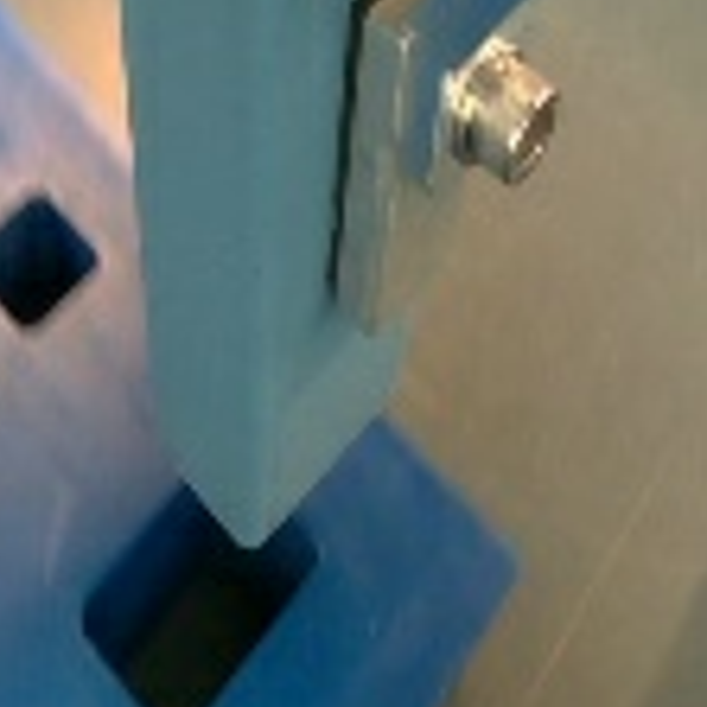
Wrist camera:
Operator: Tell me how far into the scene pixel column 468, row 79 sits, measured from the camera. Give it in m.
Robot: 0.124
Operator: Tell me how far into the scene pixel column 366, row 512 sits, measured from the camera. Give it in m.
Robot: 0.206
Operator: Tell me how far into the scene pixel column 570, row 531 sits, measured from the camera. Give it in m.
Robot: 0.270
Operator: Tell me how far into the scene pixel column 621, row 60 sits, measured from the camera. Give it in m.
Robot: 0.348
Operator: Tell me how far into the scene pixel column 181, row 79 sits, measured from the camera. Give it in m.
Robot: 0.126
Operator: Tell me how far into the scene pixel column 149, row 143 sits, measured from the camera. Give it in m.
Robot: 0.139
